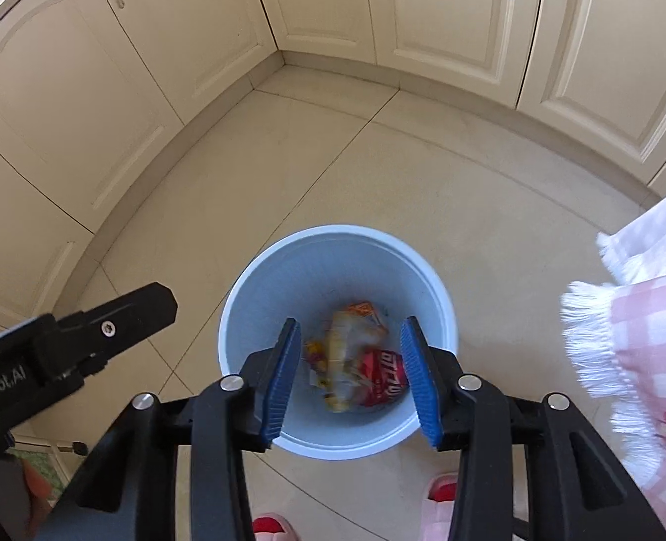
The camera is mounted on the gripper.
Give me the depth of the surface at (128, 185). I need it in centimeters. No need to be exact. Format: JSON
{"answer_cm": 72}
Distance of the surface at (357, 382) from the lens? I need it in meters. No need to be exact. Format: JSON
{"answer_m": 0.45}
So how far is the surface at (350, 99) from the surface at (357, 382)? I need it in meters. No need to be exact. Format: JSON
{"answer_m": 0.76}
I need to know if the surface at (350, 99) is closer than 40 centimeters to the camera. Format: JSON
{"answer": false}
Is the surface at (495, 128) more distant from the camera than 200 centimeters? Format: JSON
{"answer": false}
